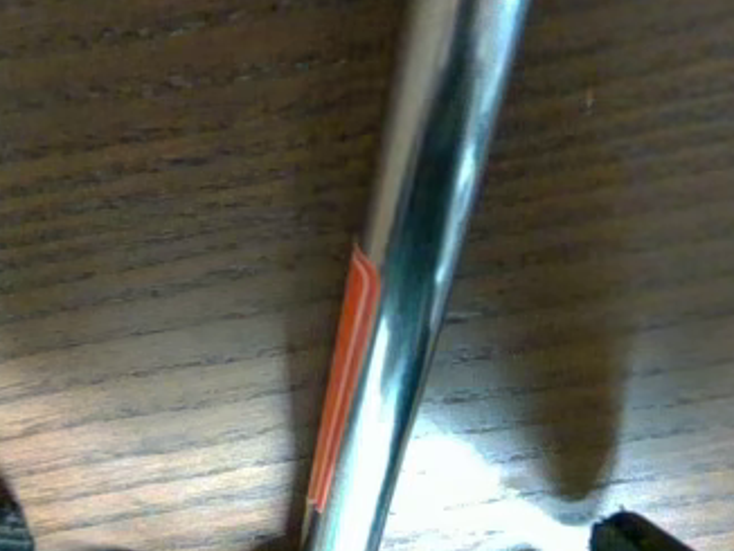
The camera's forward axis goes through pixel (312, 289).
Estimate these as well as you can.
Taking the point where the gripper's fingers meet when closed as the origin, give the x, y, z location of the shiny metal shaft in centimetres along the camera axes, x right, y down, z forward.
(1.3, -5.5, -3.9)
